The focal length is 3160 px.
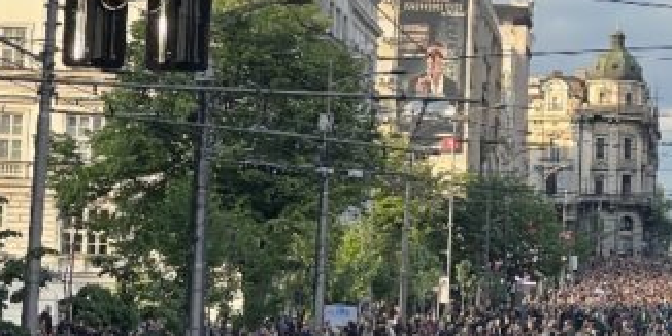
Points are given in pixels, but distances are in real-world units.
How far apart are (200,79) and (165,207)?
8.44 metres

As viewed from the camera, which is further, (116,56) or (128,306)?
(128,306)

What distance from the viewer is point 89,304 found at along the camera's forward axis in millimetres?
59842

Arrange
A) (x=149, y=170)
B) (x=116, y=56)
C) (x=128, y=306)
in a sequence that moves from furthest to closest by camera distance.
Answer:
(x=149, y=170) > (x=128, y=306) > (x=116, y=56)

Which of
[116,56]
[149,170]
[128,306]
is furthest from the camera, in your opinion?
[149,170]

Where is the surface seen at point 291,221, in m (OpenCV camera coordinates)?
(-1.09, 1.32, 77.99)

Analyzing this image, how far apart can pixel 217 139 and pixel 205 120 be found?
23.1m

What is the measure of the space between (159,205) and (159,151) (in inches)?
205

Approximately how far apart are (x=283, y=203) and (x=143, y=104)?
20.2 ft

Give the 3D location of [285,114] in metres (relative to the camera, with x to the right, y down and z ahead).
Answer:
(-1.24, -1.32, 77.83)

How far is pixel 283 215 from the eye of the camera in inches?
3115

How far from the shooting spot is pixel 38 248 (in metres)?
41.5

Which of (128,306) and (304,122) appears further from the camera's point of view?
(304,122)

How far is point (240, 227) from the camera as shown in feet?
228

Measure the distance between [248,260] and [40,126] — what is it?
91.9ft

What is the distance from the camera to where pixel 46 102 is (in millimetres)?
40965

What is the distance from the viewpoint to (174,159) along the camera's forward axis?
2948 inches

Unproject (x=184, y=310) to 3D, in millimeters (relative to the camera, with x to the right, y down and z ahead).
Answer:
(-3035, 2851, 63510)

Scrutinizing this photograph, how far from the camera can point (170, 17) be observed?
17.3 m

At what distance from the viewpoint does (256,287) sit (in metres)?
71.3

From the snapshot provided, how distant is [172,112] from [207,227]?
14.8m

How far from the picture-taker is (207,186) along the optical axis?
5522 cm
